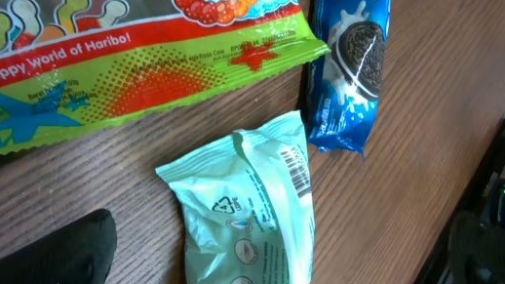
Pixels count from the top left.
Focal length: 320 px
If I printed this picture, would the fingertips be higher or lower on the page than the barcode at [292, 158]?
Lower.
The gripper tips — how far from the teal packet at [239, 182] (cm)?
About 4.0 cm.
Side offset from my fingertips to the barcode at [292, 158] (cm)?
Right 0.8 cm.
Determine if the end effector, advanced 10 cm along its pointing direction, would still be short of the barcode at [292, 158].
No.
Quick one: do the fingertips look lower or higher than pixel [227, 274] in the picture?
Higher.
